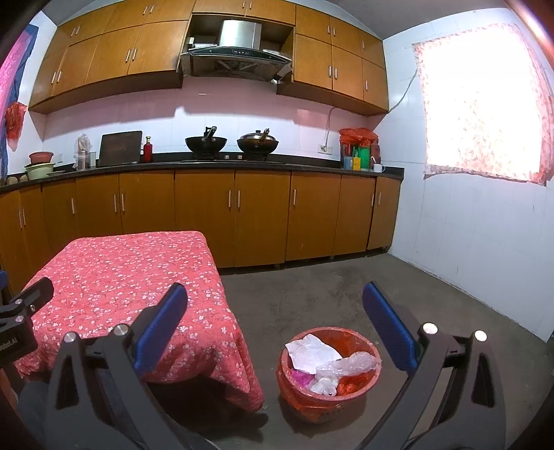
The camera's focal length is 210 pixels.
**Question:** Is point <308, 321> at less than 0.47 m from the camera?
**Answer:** no

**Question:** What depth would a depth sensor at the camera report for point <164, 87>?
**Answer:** Looks like 1.35 m.

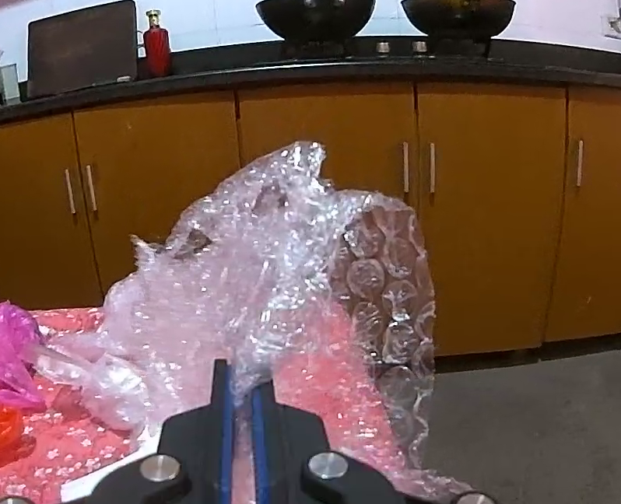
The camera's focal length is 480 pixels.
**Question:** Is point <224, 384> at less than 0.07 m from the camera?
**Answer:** no

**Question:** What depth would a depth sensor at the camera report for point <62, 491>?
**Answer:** Looks like 0.25 m.

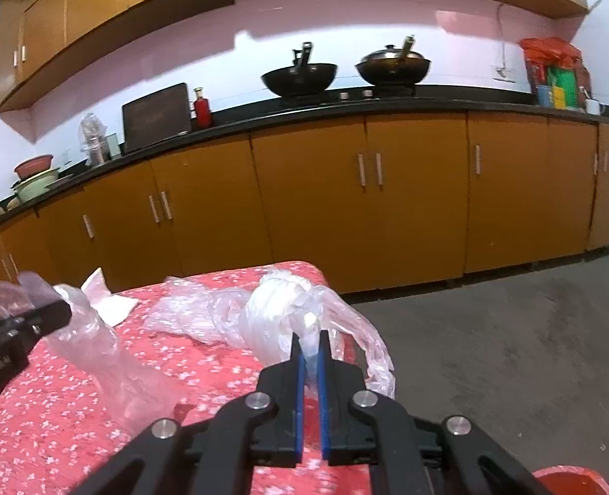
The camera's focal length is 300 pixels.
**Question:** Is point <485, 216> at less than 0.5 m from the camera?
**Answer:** no

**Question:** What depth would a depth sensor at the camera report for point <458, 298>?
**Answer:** Looks like 1.11 m.

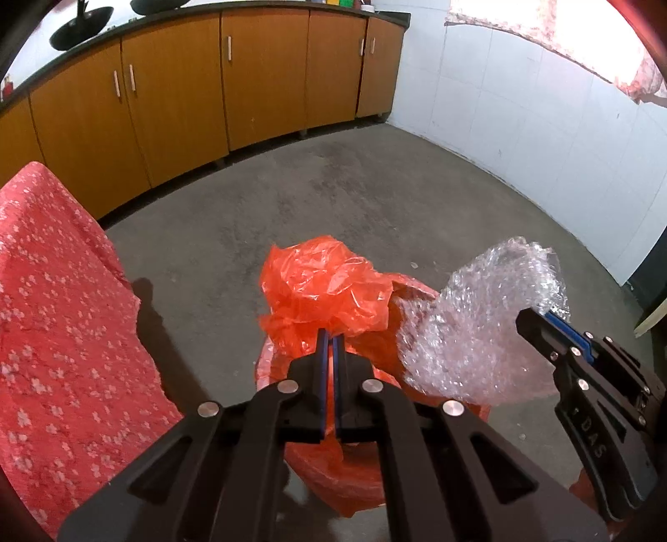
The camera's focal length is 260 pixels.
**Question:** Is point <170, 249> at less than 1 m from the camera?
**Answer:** yes

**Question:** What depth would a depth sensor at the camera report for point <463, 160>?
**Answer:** Looks like 1.31 m.

